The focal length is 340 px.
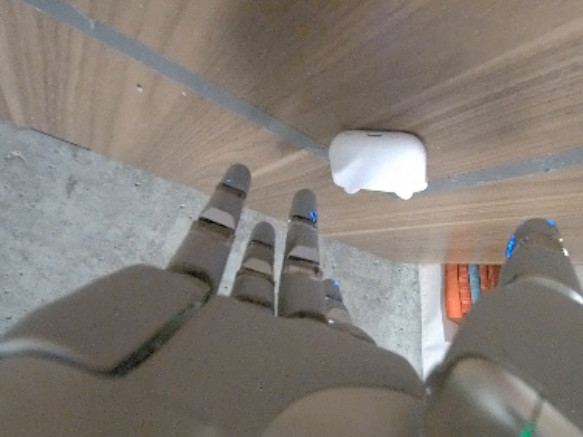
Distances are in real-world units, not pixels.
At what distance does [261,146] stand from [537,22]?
185mm

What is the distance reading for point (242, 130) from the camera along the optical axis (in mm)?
246

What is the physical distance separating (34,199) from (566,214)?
452mm

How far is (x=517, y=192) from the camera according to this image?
0.743ft

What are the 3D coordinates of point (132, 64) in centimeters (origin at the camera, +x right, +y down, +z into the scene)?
(-8.2, -7.5, 20.5)

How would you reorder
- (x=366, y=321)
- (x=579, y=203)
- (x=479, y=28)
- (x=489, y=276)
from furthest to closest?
(x=366, y=321), (x=489, y=276), (x=579, y=203), (x=479, y=28)

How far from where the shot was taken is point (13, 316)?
334mm

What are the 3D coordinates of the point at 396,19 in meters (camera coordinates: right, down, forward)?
(0.039, -0.068, 0.127)

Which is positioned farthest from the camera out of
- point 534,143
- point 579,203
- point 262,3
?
point 579,203

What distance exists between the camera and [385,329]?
55.4cm

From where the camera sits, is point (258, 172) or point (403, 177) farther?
point (258, 172)

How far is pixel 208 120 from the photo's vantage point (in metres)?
0.24

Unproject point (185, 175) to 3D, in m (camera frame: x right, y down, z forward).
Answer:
(-0.104, -0.039, 0.374)

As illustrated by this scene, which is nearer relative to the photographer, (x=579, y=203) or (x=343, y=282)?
(x=579, y=203)

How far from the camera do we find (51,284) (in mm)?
349

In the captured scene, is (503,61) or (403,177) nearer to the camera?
(503,61)

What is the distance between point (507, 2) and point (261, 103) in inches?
5.16

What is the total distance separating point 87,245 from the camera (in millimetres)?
365

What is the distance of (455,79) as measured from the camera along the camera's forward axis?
0.14 m

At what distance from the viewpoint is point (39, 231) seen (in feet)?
1.15

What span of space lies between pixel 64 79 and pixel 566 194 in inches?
13.06

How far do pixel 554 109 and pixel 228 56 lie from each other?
153 mm

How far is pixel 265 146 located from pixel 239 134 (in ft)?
0.07
